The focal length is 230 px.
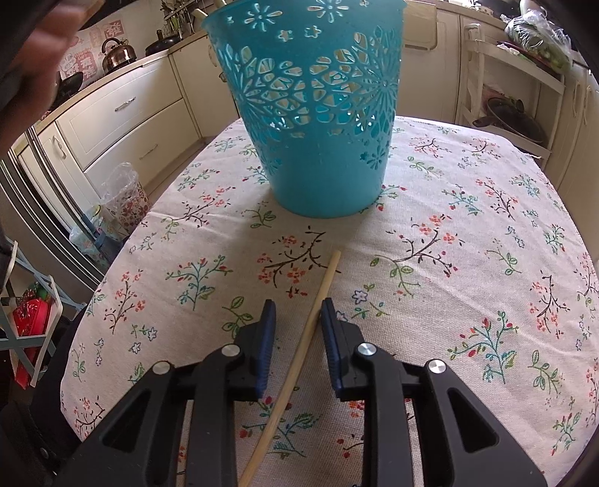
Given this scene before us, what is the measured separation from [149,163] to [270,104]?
130.5 cm

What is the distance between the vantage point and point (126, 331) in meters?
0.132

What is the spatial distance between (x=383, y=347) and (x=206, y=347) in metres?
0.101

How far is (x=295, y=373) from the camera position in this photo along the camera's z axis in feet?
0.353

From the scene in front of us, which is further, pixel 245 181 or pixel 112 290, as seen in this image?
pixel 245 181

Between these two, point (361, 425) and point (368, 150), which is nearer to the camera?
point (361, 425)

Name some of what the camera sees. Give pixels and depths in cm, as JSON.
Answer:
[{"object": "flowery worktop", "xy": [468, 232], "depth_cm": 14.3}]

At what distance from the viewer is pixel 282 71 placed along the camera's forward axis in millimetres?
87

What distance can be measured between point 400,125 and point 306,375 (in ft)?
1.043

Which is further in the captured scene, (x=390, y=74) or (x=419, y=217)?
(x=419, y=217)

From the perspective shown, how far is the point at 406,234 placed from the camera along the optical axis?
0.152 metres

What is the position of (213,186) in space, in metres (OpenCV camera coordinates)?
(-0.092, -0.069, 0.229)

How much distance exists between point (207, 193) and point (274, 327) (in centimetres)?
16.9

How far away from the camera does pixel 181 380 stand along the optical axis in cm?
6.3

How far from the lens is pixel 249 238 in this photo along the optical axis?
173 millimetres

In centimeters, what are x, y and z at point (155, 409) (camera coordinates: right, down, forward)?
(-4.1, 4.5, 4.5)

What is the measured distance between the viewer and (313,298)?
13.5 centimetres

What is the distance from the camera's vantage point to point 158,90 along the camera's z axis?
2.915ft
